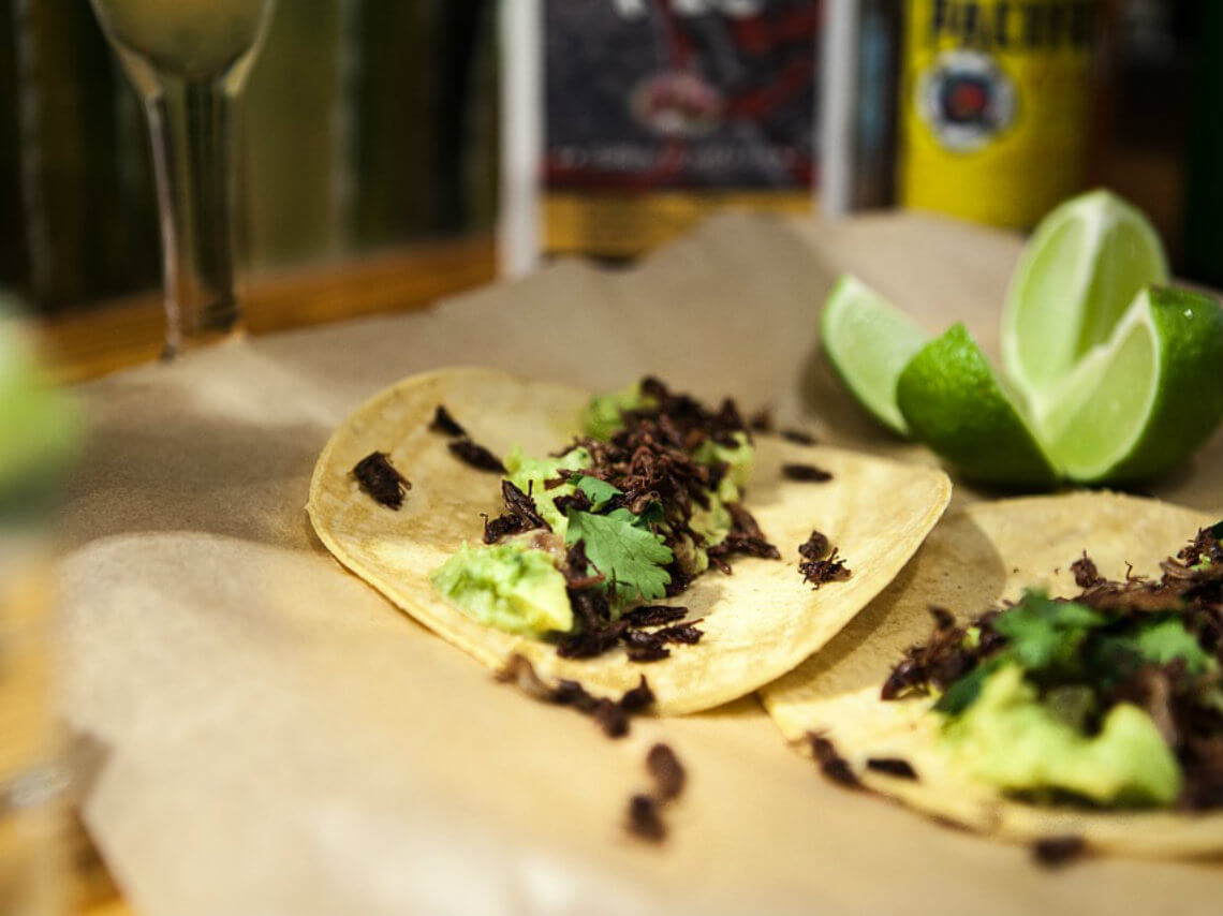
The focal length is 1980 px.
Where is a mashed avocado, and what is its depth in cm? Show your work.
Pixel: (1060, 748)
Edges: (951, 721), (1178, 777)
Size in pixels = sqrt((1178 - 951)^2 + (777 - 721)^2) = 234 px
True size ≈ 4.0 cm
Distance = focal length * true size / size in pixels = 1980 * 4.0 / 234 = 33.8 cm
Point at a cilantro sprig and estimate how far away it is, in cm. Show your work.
Pixel: (1076, 647)
Edges: (934, 704), (1191, 635)
Size in pixels = sqrt((1191 - 934)^2 + (704 - 635)^2) = 266 px
True size ≈ 4.8 cm
Distance = focal length * true size / size in pixels = 1980 * 4.8 / 266 = 35.7 cm
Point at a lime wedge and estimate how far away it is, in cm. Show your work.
Pixel: (1075, 286)
Edges: (1014, 384), (1126, 203)
Size in pixels = sqrt((1126 - 1014)^2 + (384 - 203)^2) = 213 px
True size ≈ 5.4 cm
Distance = focal length * true size / size in pixels = 1980 * 5.4 / 213 = 50.2 cm
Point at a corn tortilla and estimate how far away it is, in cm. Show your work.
Pixel: (727, 604)
Edges: (312, 482), (889, 580)
Size in pixels = sqrt((889 - 312)^2 + (580 - 482)^2) = 585 px
True size ≈ 12.3 cm
Distance = focal length * true size / size in pixels = 1980 * 12.3 / 585 = 41.6 cm
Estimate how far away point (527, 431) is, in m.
0.456
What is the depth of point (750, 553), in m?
0.424
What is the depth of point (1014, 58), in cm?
58.4
